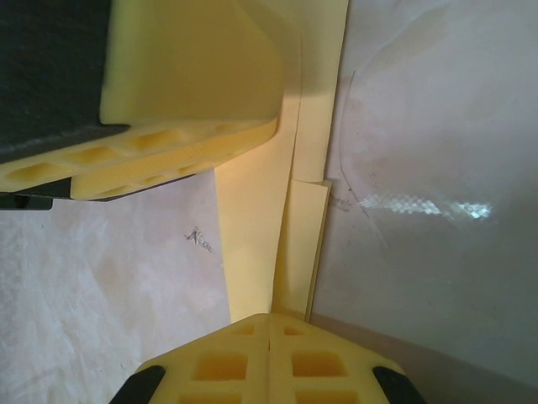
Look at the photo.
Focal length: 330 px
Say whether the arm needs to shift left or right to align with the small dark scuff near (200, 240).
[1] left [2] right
[1]

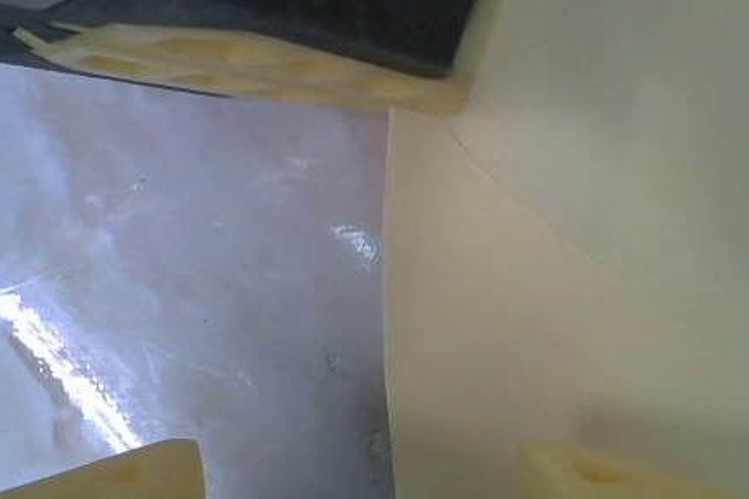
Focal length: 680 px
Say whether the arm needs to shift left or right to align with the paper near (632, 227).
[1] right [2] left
[1]

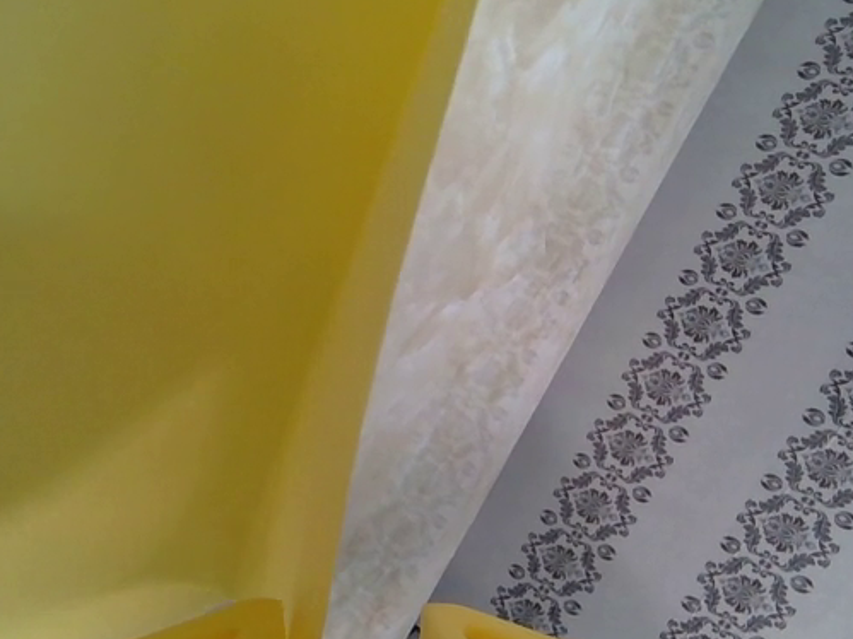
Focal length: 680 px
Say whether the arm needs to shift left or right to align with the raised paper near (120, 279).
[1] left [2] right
[1]

